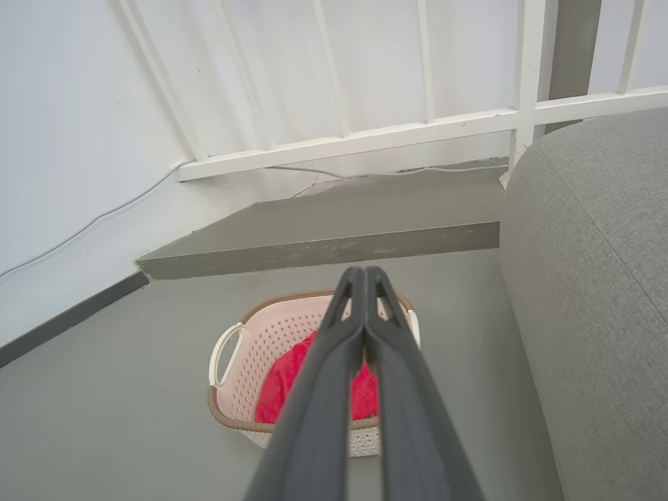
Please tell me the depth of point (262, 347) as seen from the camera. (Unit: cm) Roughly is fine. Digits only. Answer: 59
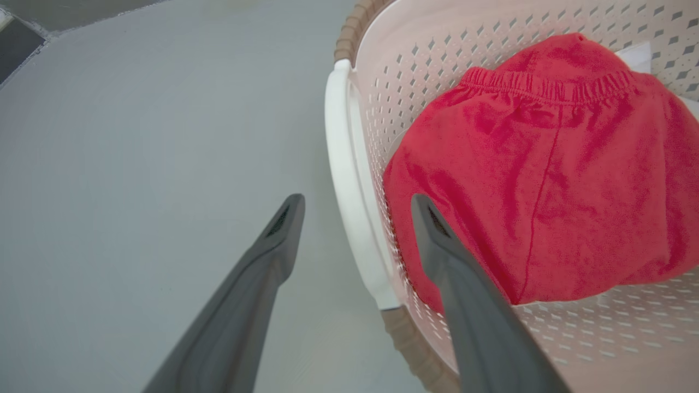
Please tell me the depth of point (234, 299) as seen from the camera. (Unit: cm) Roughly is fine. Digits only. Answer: 6
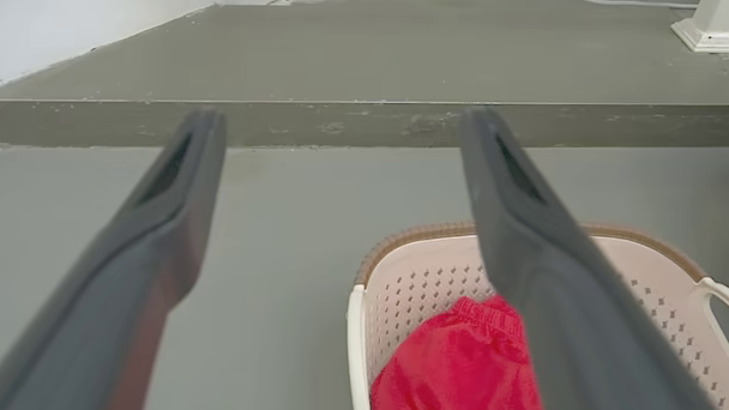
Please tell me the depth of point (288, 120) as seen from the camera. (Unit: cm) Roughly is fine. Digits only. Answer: 74
